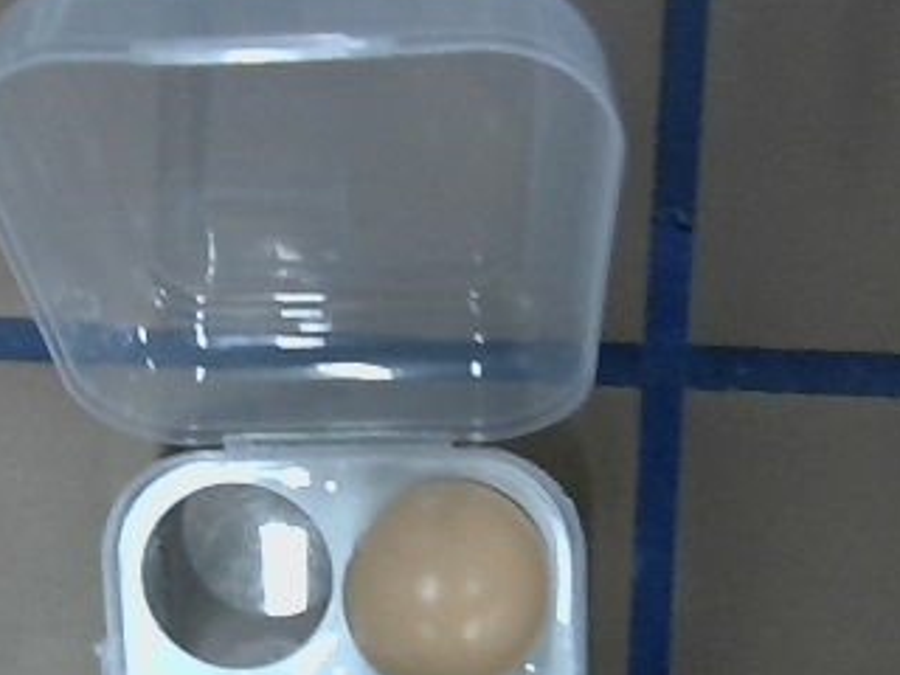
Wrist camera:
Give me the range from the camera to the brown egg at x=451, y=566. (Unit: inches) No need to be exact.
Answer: 10
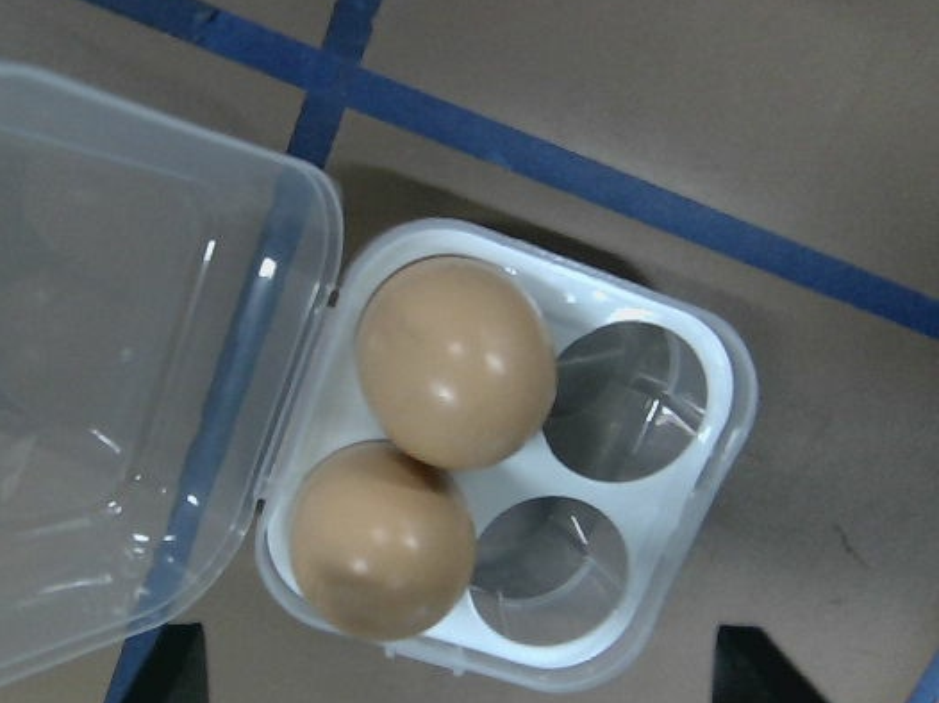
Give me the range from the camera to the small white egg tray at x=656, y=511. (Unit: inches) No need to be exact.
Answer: 8
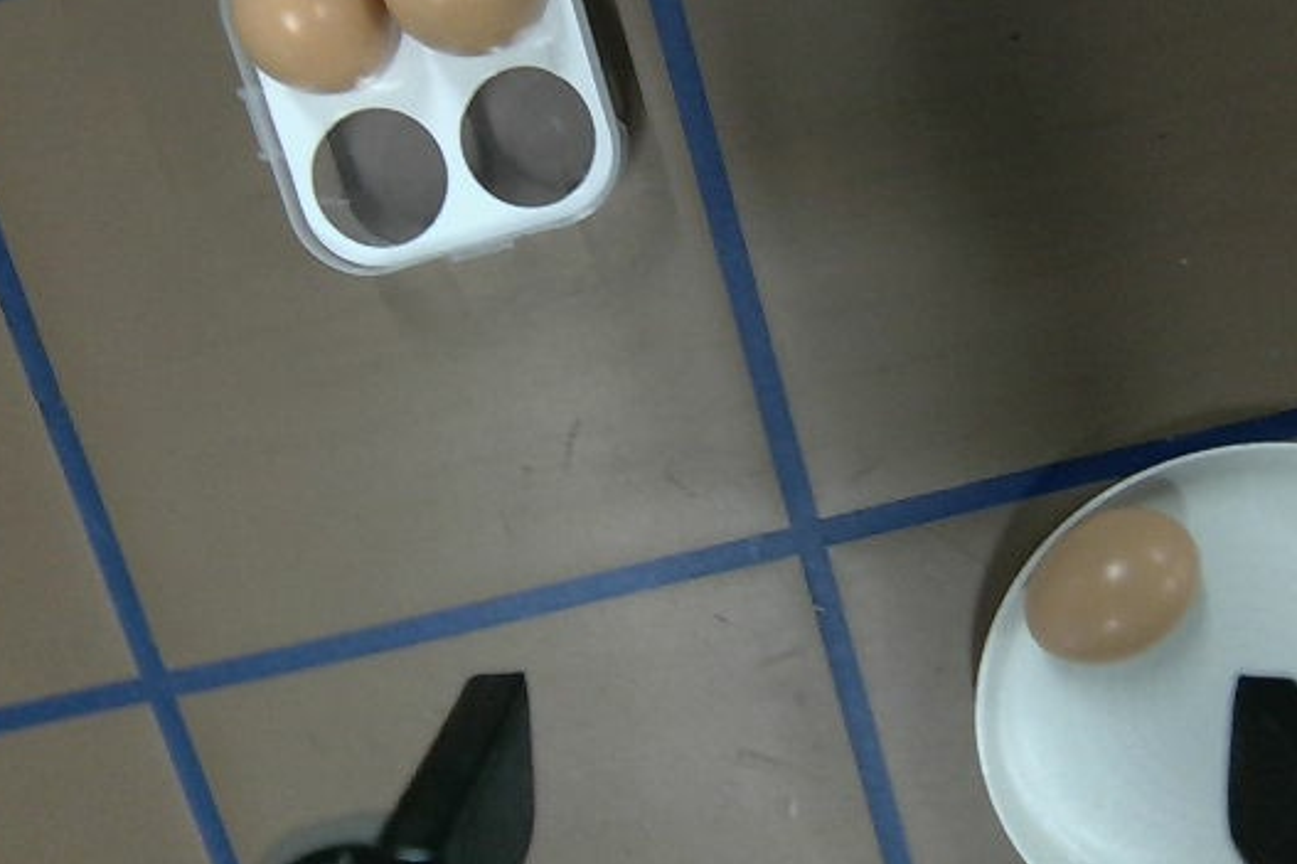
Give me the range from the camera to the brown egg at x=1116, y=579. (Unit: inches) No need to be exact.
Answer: 14
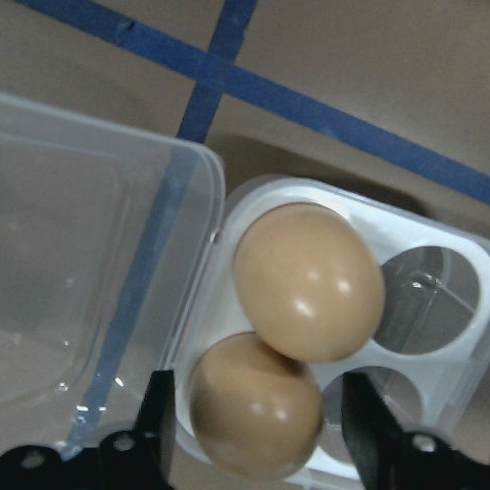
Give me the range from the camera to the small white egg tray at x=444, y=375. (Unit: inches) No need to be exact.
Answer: 6
